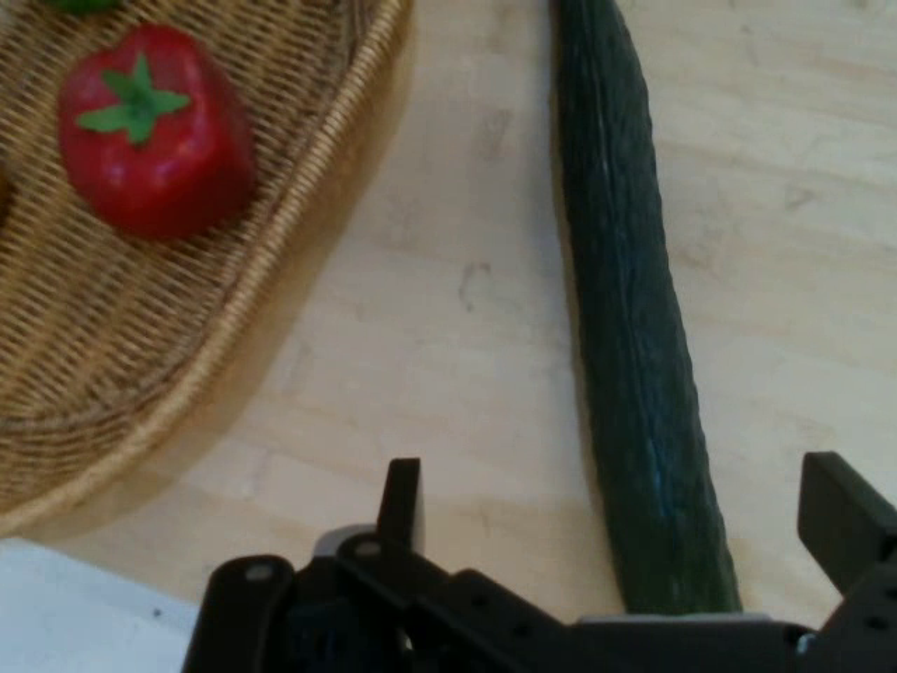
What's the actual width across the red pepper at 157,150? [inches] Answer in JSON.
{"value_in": 3.0}
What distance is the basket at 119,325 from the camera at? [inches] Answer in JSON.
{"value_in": 14.7}
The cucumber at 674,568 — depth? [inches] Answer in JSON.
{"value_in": 11.4}
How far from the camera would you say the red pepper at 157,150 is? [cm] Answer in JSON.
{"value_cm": 31.8}
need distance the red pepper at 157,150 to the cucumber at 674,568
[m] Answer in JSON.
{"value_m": 0.239}
